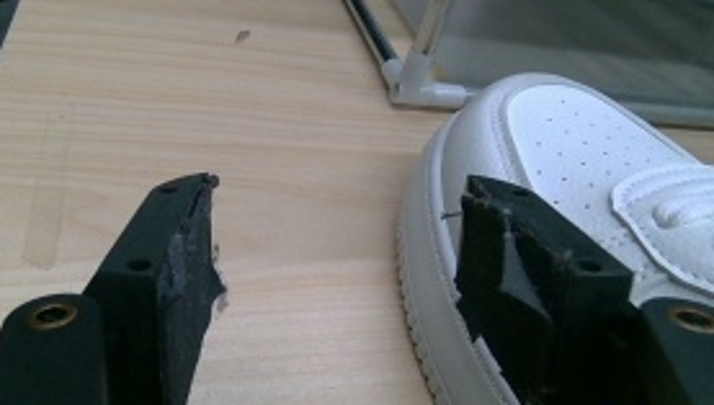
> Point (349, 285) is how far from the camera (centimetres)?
18.9
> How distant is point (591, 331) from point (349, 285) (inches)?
4.6
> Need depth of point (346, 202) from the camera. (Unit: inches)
8.6
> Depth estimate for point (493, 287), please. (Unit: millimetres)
93
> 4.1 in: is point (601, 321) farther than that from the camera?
no
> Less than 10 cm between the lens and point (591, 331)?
yes
